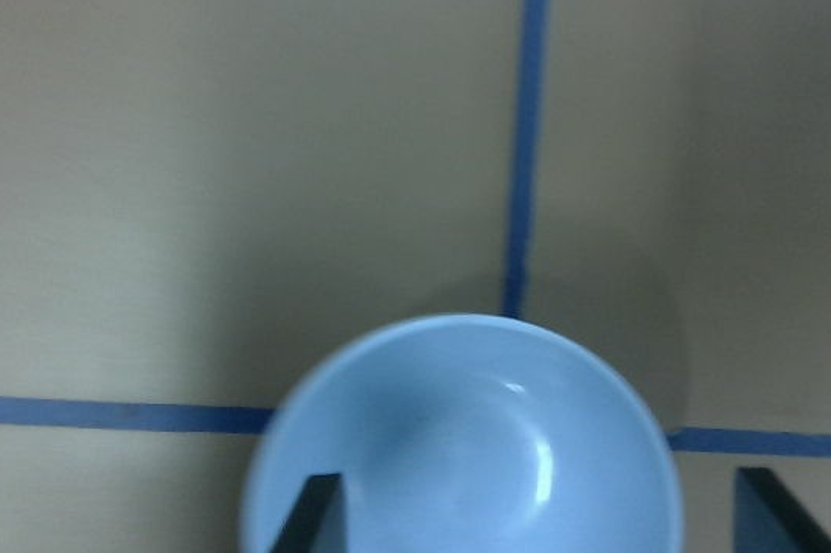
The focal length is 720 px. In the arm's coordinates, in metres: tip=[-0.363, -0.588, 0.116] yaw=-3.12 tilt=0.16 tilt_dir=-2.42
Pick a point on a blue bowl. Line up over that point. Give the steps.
Blue bowl: at (508, 469)
Where the gripper would land: (478, 385)
Gap right in the image ≈ 0.011 m
Gap up in the image ≈ -0.033 m
Image right, in the arm's axes = (cos(yaw), sin(yaw)) = (cos(-3.12), sin(-3.12)) = (-1.000, -0.022)
Image up, in the arm's axes = (-sin(yaw), cos(yaw)) = (0.022, -1.000)
Move = gap right * image right + gap up * image up = 0.011 * (-1.000, -0.022) + (-0.033) * (0.022, -1.000) = (-0.012, 0.033) m
Target = tip + move = (-0.363, -0.588) + (-0.012, 0.033) = (-0.375, -0.555) m
Length of the move = sqrt((-0.012)^2 + 0.033^2) = 0.035 m
Lined up before the move (within 0.02 m)? 0.035 >= 0.02, so no
